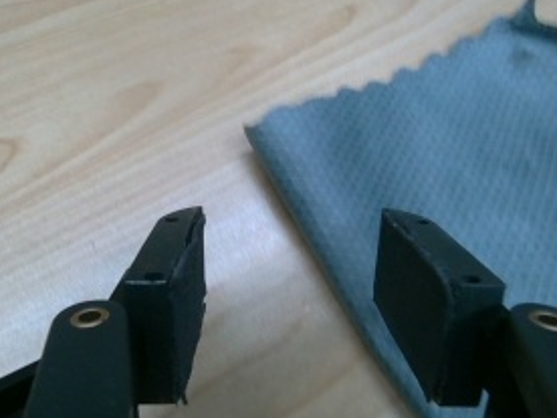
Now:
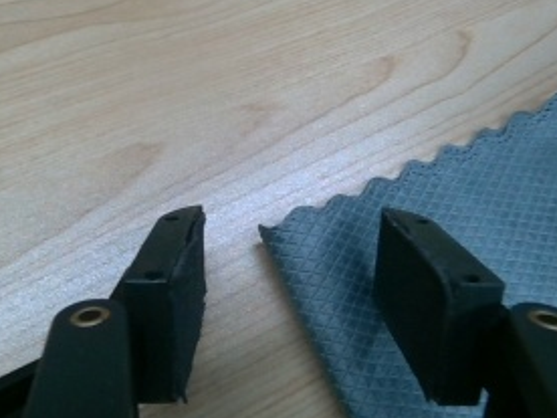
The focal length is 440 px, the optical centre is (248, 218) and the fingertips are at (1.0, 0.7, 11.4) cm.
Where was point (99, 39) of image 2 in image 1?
[108, 7]
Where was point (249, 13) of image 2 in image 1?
out of view
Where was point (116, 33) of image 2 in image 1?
[121, 2]
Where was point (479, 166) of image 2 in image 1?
[430, 82]
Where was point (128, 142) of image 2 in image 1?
[135, 82]
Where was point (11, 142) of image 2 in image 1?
[41, 88]
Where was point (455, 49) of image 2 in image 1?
out of view
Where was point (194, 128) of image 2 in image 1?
[188, 68]
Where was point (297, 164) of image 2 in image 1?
[277, 90]
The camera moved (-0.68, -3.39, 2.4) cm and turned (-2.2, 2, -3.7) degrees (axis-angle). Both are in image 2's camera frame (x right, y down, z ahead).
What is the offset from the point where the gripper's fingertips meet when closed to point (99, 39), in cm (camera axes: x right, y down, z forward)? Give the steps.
Same point in image 1: (108, 7)
Lens distortion: small
With the camera's turn undone = (108, 7) rotated by (2.2, -2, 3.7) degrees = (103, -26)
Shift in y = -26 - 39 = -65 px
Pixels from centre = -26 - 218 = -244 px
Depth = (focal length × move down - pixels from centre × move ahead) / shift = (440 × (-3.39) - (-244) × 2.4) / (-65) = (-1491.6 - (-585.6)) / (-65) = -906 / (-65) = 13.9 cm
Right of the camera = (x - centre x) × depth / focal length = (99 - 248) × 13.9 / 440 = -4.7 cm
Down from the camera = (y - centre y) × depth / focal length = (39 - 218) × 13.9 / 440 = -5.7 cm
From the fingertips = (right, down, depth) - fingertips = (-4.7, -5.7, 13.9) - (1.0, 0.7, 11.4) = (-5.7, -6.4, 2.5) cm
Between the fingers? no
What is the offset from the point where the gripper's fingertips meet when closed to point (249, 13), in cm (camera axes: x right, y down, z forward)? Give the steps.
Same point in image 1: out of view, so can't triangulate
Depth by eye ≈ 14.9 cm
Right of the camera = (x - centre x) × depth / focal length = (249 - 248) × 14.9 / 440 = 0.0 cm
Down from the camera = (y - centre y) × depth / focal length = (13 - 218) × 14.9 / 440 = -6.9 cm
From the fingertips = (right, down, depth) - fingertips = (0.0, -6.9, 14.9) - (1.0, 0.7, 11.4) = (-1.0, -7.6, 3.5) cm
Between the fingers? no
